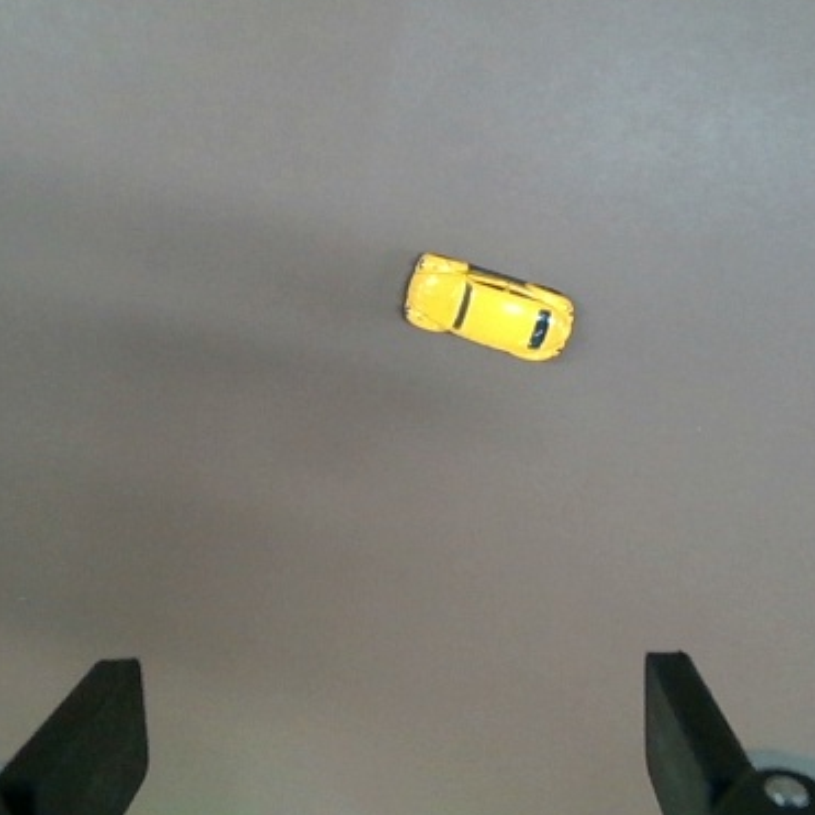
how long is the yellow beetle car at (x=508, y=315) actually, not in the image
Use inches. Round it.
Answer: 4 inches
how far away is the yellow beetle car at (x=508, y=315) from the camera in this shot
Use inches. Round it.
Answer: 20 inches
In this image, is the yellow beetle car at (x=508, y=315) narrower than 0.82 inches?
Answer: no
